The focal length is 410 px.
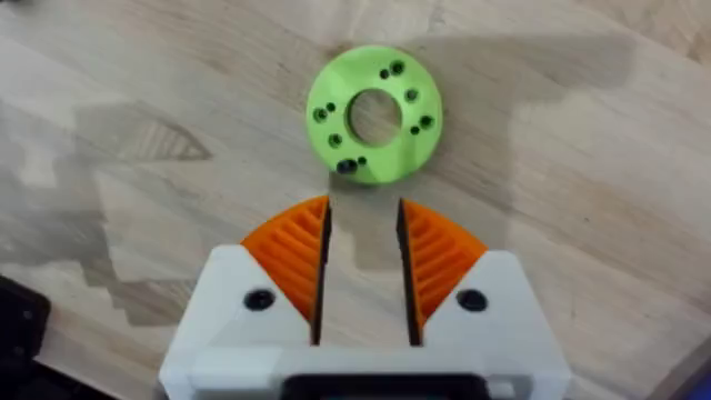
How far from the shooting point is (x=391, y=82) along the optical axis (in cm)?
25.9

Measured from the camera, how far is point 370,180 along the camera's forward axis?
28.0 centimetres

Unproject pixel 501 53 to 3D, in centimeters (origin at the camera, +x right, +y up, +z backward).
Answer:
(9.3, 9.2, -26.7)

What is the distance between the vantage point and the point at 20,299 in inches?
13.48

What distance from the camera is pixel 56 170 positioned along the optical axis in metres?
0.318

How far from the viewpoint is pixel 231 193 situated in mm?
309

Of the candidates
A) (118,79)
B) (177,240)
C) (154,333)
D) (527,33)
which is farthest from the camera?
(154,333)

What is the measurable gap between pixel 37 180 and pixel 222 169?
15.4cm

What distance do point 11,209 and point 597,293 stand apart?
1.530ft

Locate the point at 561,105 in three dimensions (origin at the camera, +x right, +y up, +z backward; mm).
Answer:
(134, 60, -271)

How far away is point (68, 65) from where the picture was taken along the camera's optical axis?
29.5 centimetres

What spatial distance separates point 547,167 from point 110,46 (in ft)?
1.048

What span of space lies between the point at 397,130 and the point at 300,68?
0.079 m

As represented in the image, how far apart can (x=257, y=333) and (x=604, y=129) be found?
0.852ft

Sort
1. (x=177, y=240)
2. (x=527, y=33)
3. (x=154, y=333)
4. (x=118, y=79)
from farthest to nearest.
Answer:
(x=154, y=333) → (x=177, y=240) → (x=118, y=79) → (x=527, y=33)

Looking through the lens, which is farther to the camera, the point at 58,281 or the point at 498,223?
the point at 58,281

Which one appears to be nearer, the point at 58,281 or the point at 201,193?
the point at 201,193

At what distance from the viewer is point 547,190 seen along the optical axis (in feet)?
0.941

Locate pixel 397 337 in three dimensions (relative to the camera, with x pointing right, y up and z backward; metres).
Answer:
(0.030, -0.116, -0.329)

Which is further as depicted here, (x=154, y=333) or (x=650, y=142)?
(x=154, y=333)

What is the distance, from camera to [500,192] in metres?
0.290

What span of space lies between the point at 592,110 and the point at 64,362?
19.09 inches

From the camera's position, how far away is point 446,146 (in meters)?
0.285
